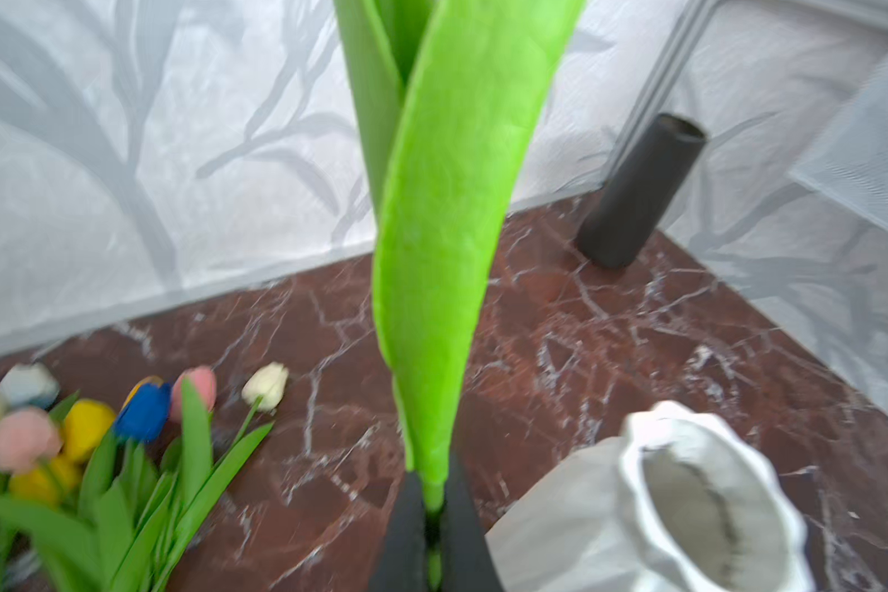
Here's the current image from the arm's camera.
In pixel coordinates with the origin at the top-left and y increasing downward, which has the larger y value: the white vase near [690, 501] or the dark cylindrical vase near [616, 229]? -> The white vase
With y pointing up, when moving the mouse from the dark cylindrical vase near [616, 229] to the white vase near [690, 501], is the vertical offset positive or negative? -> Negative
Would `dist(the dark cylindrical vase near [616, 229]) < dist(the white vase near [690, 501])` evaluate to true, with dist measured from the camera? -> No
